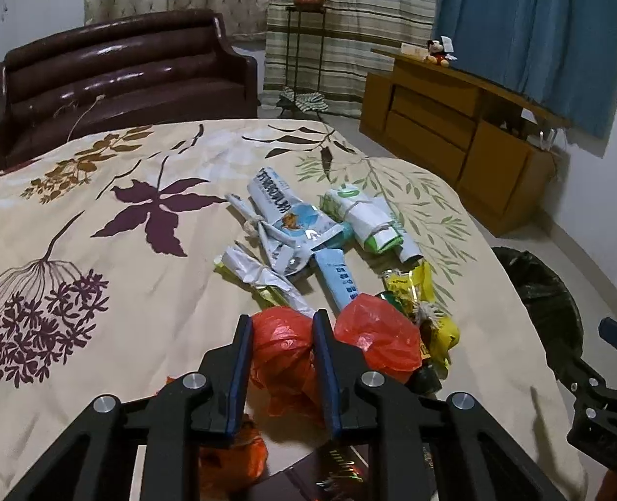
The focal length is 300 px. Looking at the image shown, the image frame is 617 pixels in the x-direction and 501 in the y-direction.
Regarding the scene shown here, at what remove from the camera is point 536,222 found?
1.51 m

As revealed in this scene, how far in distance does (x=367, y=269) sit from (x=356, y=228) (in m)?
0.03

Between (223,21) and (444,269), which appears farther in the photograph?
(223,21)

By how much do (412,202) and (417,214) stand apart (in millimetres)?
24

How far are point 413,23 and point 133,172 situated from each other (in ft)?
8.18

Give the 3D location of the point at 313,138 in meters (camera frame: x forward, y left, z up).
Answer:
(0.452, -0.010, 0.177)

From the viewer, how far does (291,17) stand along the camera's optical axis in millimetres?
1834

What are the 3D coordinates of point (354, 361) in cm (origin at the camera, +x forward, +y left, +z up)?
(9.0, -1.5, -3.5)

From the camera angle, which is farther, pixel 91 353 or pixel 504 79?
pixel 504 79

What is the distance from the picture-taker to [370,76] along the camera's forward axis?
187.0 centimetres

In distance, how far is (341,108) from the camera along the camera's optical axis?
2.38 meters

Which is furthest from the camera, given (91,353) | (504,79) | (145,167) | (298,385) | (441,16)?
(441,16)

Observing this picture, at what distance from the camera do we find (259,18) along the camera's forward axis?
2.03 metres

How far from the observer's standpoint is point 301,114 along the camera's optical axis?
2.33 metres

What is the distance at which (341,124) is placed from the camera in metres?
2.30

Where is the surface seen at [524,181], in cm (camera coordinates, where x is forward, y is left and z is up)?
(113.7, -104.4, 32.5)

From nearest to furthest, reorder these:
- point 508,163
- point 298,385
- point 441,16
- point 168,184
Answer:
1. point 298,385
2. point 168,184
3. point 508,163
4. point 441,16

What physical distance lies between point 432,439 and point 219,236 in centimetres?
21.0

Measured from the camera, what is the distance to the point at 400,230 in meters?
0.25

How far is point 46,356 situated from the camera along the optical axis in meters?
0.13

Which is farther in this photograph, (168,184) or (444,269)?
(168,184)

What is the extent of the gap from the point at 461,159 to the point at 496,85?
695 millimetres

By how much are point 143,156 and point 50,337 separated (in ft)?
0.91
